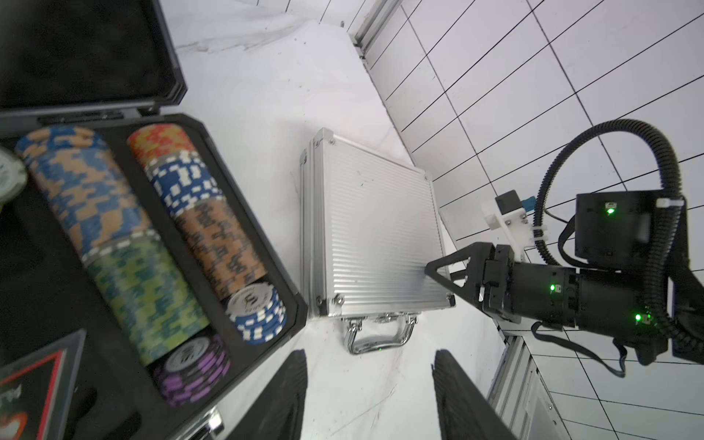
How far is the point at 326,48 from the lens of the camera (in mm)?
453

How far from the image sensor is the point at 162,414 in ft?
0.501

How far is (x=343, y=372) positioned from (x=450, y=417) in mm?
234

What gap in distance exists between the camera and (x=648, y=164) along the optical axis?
0.341 meters

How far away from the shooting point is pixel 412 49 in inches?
20.37

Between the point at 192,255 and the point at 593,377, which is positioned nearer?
the point at 192,255

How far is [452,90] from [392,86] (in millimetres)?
146

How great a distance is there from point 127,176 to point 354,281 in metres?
0.199

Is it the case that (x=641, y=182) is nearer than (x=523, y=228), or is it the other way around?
(x=523, y=228)

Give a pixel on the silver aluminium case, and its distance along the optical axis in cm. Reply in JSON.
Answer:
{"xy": [373, 228], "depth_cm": 29.8}

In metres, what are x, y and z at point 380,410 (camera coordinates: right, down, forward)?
(0.023, 0.214, 0.296)

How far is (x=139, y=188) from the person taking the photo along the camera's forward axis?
17.9 centimetres

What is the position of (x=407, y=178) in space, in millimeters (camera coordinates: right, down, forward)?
(69, -60, 373)

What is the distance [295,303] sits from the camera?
22.5cm

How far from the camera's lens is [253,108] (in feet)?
1.046

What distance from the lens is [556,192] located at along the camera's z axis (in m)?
0.422

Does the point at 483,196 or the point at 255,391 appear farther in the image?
the point at 483,196

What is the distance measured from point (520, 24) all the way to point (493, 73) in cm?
6.9
